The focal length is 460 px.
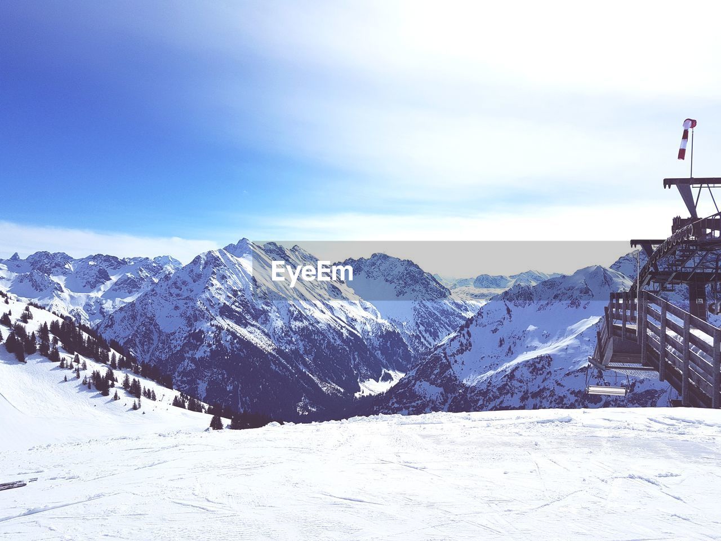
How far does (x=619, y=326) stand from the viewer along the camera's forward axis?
65.9 feet

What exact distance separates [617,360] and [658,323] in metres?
2.31

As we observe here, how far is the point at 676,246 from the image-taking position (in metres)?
16.6

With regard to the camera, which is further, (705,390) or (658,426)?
(705,390)

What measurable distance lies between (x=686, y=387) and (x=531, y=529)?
1050 cm

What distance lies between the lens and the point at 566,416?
11.5 metres

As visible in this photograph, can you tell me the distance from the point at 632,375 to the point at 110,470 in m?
19.2

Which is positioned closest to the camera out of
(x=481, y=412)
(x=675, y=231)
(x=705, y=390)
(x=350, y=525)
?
(x=350, y=525)

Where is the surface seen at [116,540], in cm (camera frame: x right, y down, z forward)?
(-298, 329, 558)

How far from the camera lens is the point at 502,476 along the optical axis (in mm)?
7227

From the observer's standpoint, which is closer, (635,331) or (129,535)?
(129,535)

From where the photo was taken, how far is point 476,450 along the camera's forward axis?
8961 mm

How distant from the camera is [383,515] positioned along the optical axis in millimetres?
5922

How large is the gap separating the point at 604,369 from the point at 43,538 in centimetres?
2150

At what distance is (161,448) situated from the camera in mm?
12250

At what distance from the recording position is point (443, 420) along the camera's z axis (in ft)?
42.8

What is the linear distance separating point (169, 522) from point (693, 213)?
2009 cm

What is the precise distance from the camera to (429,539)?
518 cm

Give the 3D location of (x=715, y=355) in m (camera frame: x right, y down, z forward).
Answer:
(8.53, 2.05, 10.99)

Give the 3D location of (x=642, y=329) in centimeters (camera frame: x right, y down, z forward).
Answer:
(973, 203, 1578)

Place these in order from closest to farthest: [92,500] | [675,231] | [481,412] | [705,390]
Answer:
[92,500] → [705,390] → [481,412] → [675,231]

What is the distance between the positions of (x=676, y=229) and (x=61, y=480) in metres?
21.3

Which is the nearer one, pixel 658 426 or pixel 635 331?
pixel 658 426
